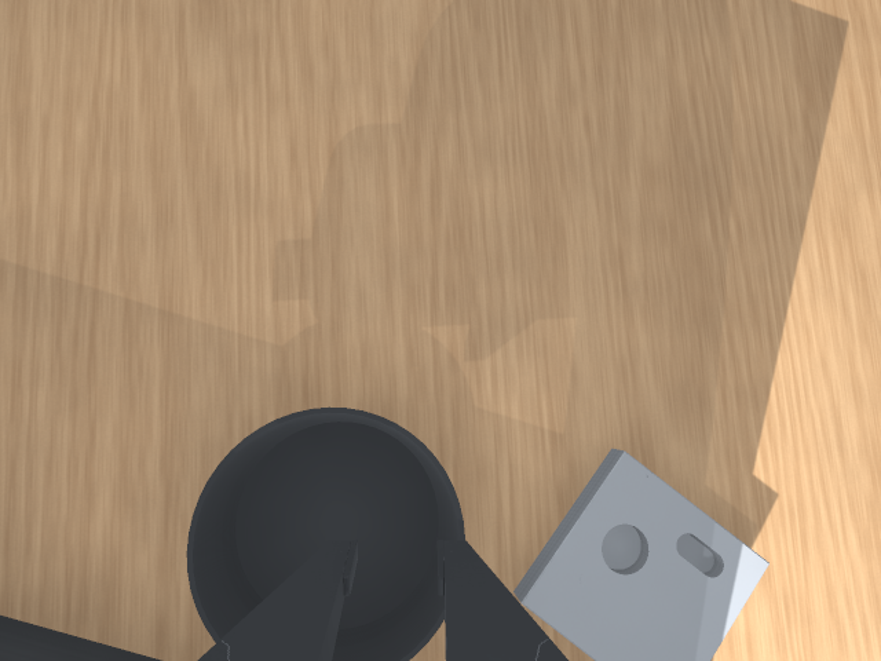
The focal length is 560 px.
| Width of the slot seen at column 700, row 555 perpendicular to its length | 0.9 centimeters |
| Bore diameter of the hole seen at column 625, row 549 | 1.7 centimeters |
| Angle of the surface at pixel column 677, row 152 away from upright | 90° |
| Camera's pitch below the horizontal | 81° |
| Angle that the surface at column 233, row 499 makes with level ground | 81° |
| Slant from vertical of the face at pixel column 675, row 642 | 90° |
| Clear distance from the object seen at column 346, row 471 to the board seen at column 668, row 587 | 3.0 centimeters |
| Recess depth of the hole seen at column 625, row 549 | 0.6 centimeters |
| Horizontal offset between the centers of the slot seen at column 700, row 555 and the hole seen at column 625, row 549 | 2.8 centimeters |
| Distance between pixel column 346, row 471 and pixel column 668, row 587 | 12.1 centimeters |
